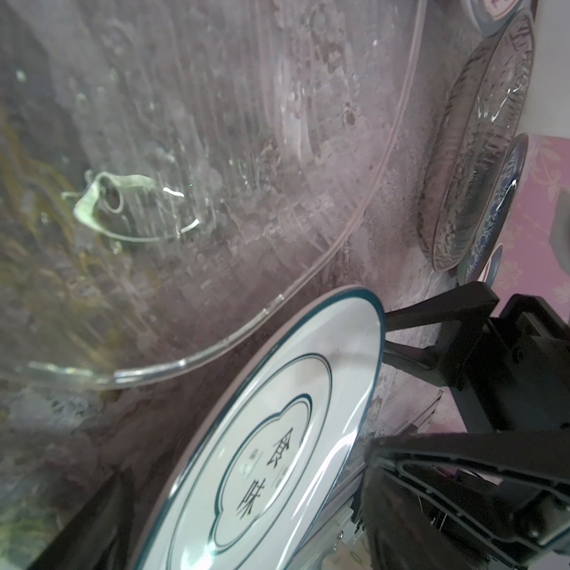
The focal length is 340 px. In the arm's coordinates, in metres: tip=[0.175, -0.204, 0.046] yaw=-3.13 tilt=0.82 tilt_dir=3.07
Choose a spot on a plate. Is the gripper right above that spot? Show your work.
Plate: at (258, 470)
Where the gripper would land: (203, 440)
Offset right in the image ≈ 0.030 m
Offset up in the image ≈ -0.049 m
Image right, in the arm's axes = (cos(yaw), sin(yaw)) = (cos(-3.13), sin(-3.13)) = (-1.000, -0.012)
Image up, in the arm's axes = (-sin(yaw), cos(yaw)) = (0.012, -1.000)
Move = offset right × image right + offset up × image up = 0.030 × (-1.000, -0.012) + (-0.049) × (0.012, -1.000) = (-0.031, 0.049) m
Goal = tip + move = (0.175, -0.204) + (-0.031, 0.049) = (0.144, -0.155) m
Length of the move = √((-0.031)² + 0.049²) = 0.058 m
Lined up (within 0.02 m)? 0.058 ≥ 0.02, so no
